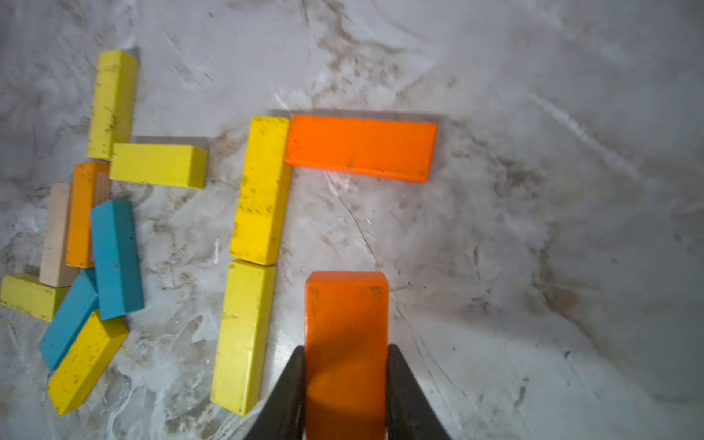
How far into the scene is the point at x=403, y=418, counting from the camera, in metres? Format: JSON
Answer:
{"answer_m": 0.065}
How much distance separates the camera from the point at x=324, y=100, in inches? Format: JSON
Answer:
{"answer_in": 6.6}
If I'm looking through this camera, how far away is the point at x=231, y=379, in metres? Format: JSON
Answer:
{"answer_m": 0.159}
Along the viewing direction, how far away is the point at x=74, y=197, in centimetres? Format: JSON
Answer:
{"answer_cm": 22.0}
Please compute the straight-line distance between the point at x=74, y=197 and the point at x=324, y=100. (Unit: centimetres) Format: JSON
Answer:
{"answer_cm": 24.1}
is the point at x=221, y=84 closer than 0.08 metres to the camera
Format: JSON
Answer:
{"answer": false}
